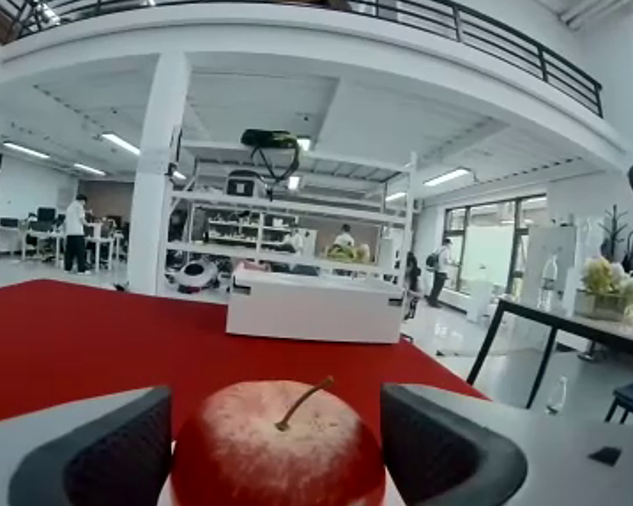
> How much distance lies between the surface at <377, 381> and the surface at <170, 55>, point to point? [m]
2.627
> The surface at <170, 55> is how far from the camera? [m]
1.727
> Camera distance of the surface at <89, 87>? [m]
2.332
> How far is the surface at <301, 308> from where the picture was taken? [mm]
344
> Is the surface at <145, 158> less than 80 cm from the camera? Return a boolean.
false
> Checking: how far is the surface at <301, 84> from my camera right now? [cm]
270.8
